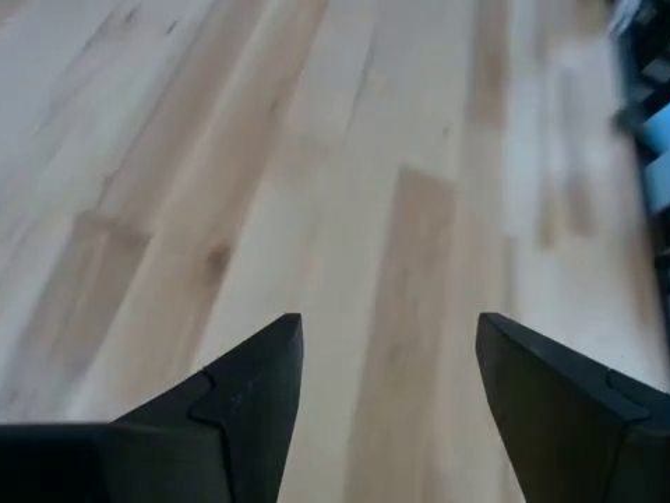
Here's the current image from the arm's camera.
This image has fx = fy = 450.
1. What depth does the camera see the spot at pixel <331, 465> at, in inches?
It's 8.9 in away.
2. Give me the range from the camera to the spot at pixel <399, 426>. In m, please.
Close to 0.243 m.
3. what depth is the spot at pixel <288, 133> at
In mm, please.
That's 310 mm.
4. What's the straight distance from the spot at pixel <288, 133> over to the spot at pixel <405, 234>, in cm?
My estimate is 10.5 cm.
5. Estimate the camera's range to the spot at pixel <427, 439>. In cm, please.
Somewhere near 24.5 cm.
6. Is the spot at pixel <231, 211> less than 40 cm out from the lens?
Yes
